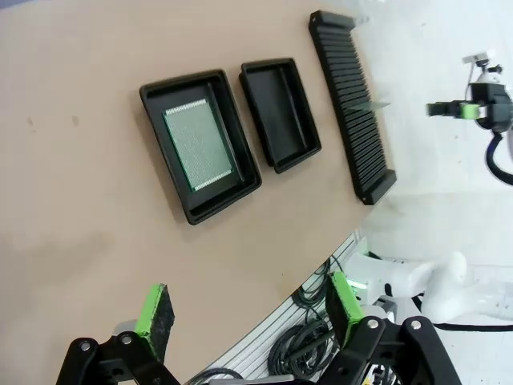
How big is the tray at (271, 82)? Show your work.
Actual size ≈ 18.7 cm
Edge pixels: (264, 61), (298, 163)
Size in the image = √((298 - 264)² + (163 - 61)²) = 108 px
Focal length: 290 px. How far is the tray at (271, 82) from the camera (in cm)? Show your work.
Depth = focal length · actual size / size in the image = 290 · 18.7 / 108 = 50.2 cm
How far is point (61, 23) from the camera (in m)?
0.26
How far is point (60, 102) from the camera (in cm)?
27.5
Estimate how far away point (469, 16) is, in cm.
107.8
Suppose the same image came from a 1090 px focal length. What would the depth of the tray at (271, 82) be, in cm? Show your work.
Depth = focal length · actual size / size in the image = 1090 · 18.7 / 108 = 188.7 cm
